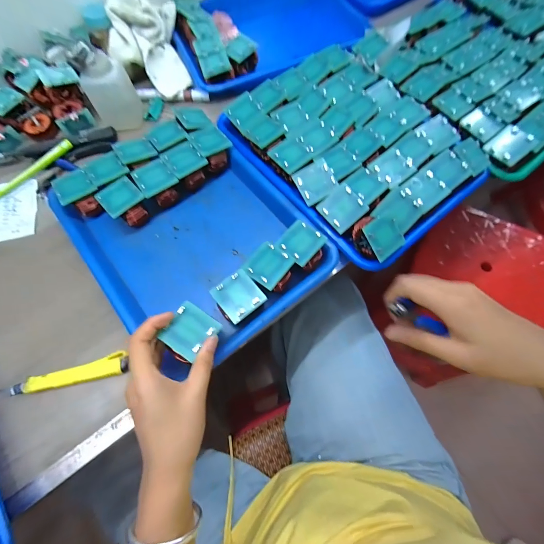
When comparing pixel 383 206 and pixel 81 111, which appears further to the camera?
pixel 81 111

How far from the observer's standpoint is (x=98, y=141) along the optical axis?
0.443 meters

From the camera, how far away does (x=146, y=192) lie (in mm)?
362

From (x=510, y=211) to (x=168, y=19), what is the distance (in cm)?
155.4

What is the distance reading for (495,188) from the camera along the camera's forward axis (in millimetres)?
1377

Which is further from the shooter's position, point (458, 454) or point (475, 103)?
point (458, 454)

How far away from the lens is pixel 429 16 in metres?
0.512

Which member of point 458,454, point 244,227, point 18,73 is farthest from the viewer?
point 458,454

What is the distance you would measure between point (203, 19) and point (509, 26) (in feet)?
1.781

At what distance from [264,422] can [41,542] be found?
3.915 feet

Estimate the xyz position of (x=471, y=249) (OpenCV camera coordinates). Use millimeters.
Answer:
(465, -53, 657)

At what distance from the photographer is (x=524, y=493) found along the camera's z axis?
0.836 m

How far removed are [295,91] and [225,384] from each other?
973mm

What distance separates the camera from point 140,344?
240 millimetres

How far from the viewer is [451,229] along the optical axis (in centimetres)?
69.9

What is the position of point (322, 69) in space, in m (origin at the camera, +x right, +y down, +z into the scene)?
(0.078, -0.314, 0.438)

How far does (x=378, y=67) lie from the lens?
44.9 centimetres

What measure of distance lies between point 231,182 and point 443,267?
0.513m

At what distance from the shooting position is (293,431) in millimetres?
445

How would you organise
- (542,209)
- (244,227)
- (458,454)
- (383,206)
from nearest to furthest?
(383,206) → (244,227) → (458,454) → (542,209)

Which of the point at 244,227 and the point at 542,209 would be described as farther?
the point at 542,209

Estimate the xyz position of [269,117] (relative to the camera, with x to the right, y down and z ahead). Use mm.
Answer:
(-3, -223, 407)

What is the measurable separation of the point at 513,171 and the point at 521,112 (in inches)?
3.75
